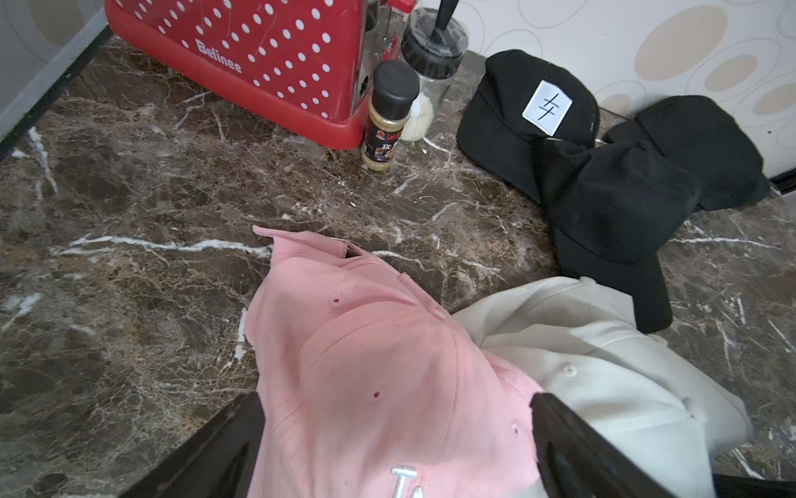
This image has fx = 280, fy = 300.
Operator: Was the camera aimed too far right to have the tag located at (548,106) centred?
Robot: no
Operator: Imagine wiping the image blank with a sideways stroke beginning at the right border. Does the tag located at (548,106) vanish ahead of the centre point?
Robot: yes
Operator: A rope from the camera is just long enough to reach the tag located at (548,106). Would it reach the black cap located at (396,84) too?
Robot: yes
